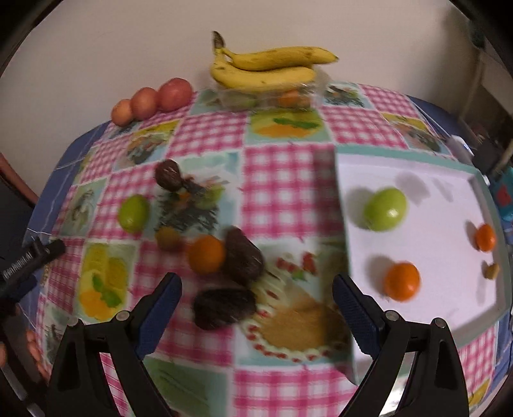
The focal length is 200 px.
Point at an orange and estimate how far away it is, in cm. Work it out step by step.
Pixel: (205, 253)
Opposite edges: (201, 235), (210, 273)
Size in pixels = √((210 − 201)² + (273 − 235)²) = 39 px
Actual size ≈ 3.4 cm
Depth = focal length × actual size ÷ size in pixels = 200 × 3.4 ÷ 39 = 17.4 cm
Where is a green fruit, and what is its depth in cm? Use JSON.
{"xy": [384, 208], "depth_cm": 14.4}
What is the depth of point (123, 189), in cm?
25.3
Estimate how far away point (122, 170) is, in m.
0.27
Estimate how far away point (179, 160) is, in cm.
25.5
